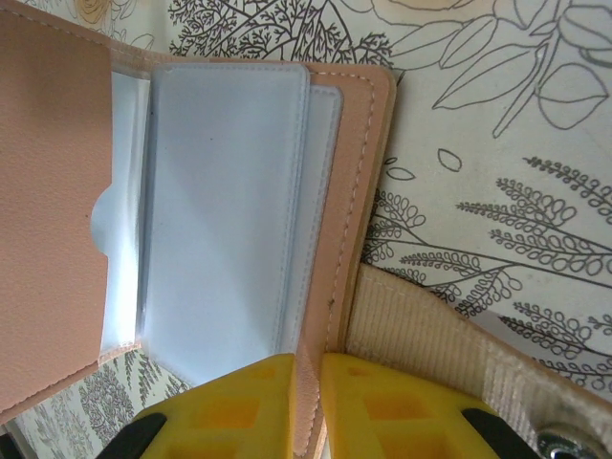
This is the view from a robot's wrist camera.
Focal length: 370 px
From the hand's current position, the metal snap located at (566, 444) is to the right.
In camera coordinates, the metal snap located at (566, 444) has a depth of 2.4 inches.
